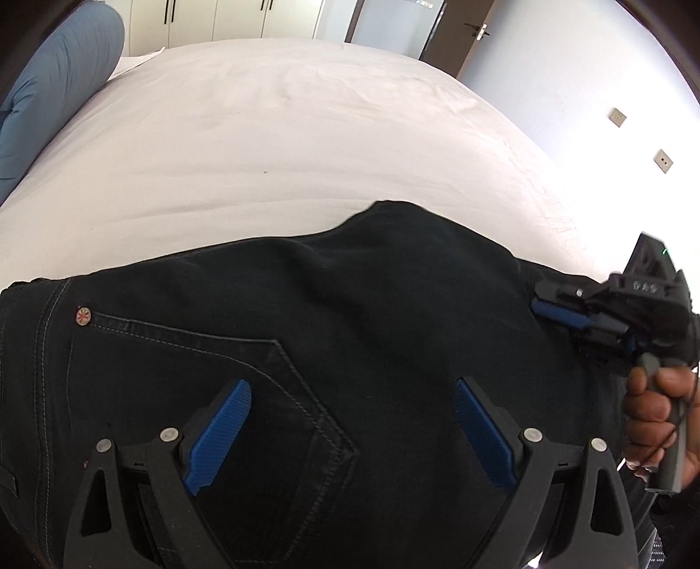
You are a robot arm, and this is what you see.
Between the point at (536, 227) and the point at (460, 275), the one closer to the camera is the point at (460, 275).
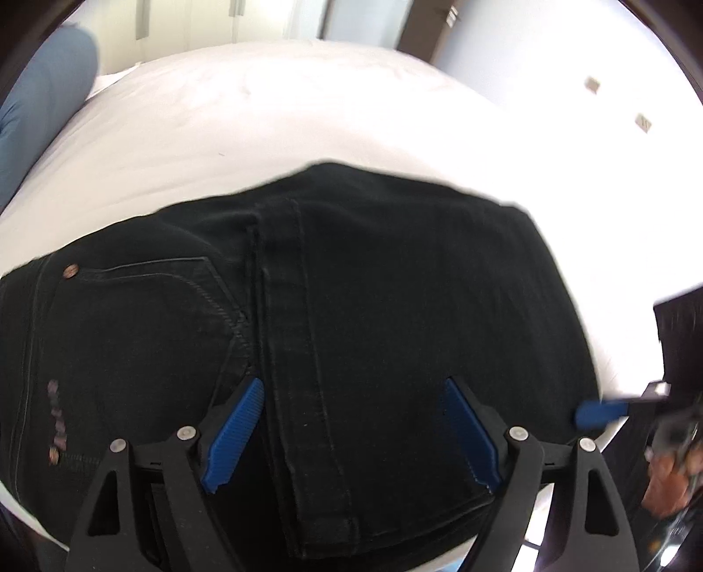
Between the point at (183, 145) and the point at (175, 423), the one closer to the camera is the point at (175, 423).
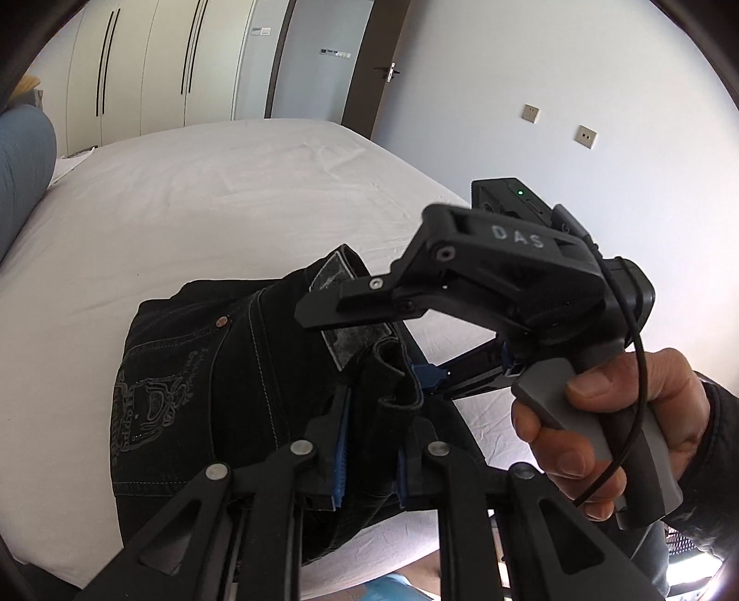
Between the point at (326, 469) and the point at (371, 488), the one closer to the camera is the point at (326, 469).
